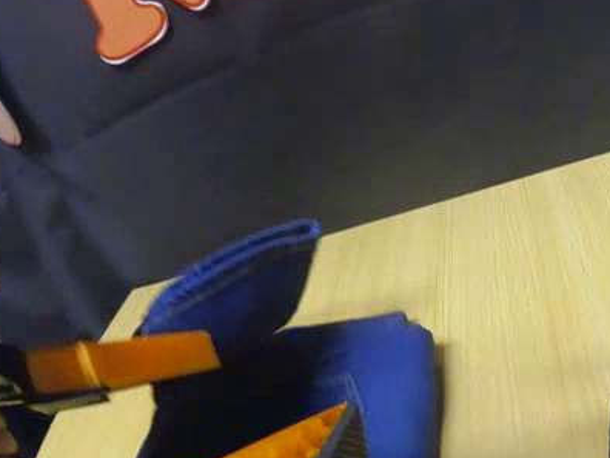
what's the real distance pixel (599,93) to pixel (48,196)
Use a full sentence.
In the real scene, pixel (599,93) and pixel (48,196) are separated by 91.6 centimeters, point to point.

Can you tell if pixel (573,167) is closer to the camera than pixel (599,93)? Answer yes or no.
no

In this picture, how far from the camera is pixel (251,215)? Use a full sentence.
In camera coordinates, pixel (251,215) has a depth of 73.7 centimeters.

